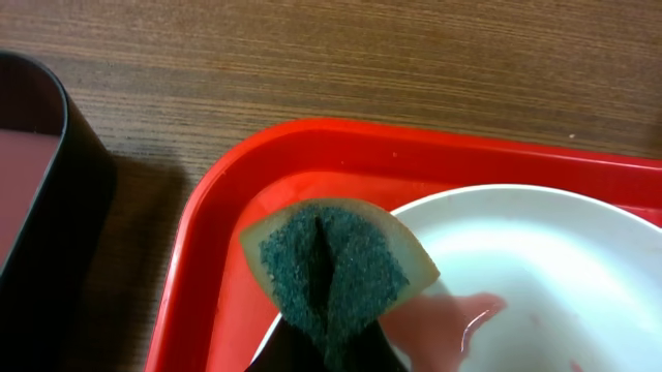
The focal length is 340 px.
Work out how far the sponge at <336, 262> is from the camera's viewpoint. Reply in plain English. It's 7.4 cm away.
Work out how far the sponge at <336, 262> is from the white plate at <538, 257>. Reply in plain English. Straight line: 9.4 cm.
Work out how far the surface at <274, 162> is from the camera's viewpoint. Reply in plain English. Estimated at 12.6 cm.
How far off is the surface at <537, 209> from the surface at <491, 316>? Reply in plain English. About 4.3 cm, straight-line.
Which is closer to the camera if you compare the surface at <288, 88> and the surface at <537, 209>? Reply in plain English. The surface at <537, 209> is nearer.
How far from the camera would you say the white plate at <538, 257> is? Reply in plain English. It's 12.6 cm away.
